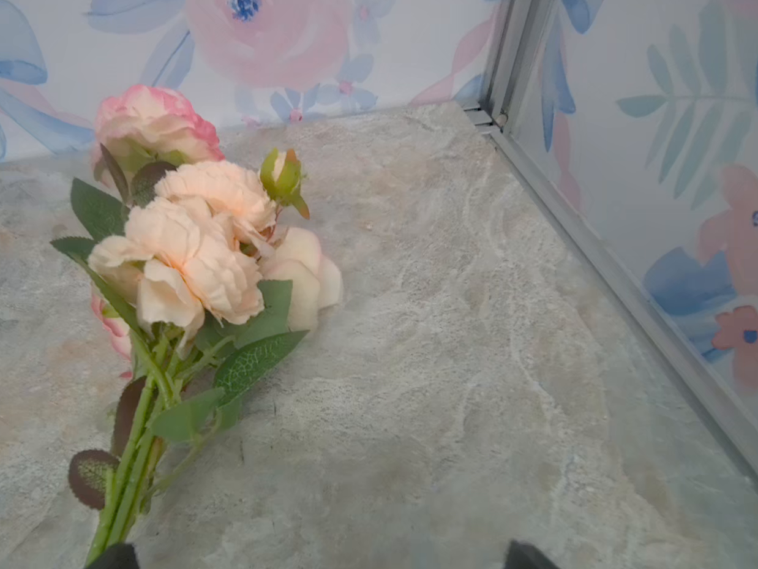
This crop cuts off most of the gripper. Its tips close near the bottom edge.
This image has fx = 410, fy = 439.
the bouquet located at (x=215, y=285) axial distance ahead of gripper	4in
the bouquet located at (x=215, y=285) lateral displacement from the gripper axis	Left: 2in
